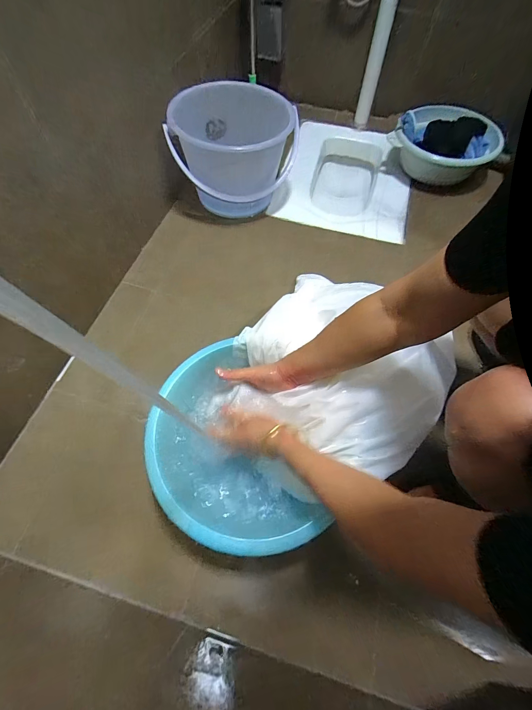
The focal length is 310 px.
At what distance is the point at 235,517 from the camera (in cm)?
52.3

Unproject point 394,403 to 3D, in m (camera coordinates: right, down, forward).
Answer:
(0.213, 0.081, 0.522)

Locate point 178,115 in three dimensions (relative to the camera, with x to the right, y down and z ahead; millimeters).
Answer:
(-236, -647, 851)

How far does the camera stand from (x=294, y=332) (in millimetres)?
589

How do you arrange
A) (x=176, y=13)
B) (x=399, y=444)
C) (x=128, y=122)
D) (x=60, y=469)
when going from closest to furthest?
1. (x=399, y=444)
2. (x=60, y=469)
3. (x=128, y=122)
4. (x=176, y=13)

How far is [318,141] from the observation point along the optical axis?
3.710ft

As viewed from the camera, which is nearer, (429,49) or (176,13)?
(176,13)

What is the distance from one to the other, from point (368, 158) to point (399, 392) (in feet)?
3.247

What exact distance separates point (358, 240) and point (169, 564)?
2.872ft

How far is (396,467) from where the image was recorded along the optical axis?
1.678 ft

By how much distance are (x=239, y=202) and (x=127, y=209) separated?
28.9cm

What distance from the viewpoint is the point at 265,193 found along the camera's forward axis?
85.2cm

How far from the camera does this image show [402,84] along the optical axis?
42.24 inches

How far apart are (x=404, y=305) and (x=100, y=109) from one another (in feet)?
2.335

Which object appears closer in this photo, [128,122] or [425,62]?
[128,122]

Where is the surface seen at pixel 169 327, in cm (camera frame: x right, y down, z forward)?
(-23.4, -6.7, 76.7)

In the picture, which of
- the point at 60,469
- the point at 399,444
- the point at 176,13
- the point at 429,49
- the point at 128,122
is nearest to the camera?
the point at 399,444

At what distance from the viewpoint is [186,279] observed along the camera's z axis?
825 mm

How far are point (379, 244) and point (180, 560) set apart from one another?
867 mm

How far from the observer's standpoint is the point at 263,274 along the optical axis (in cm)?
86.1

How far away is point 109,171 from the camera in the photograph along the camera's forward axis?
28.44 inches

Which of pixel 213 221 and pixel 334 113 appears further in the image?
pixel 334 113

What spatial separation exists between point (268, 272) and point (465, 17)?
997 millimetres
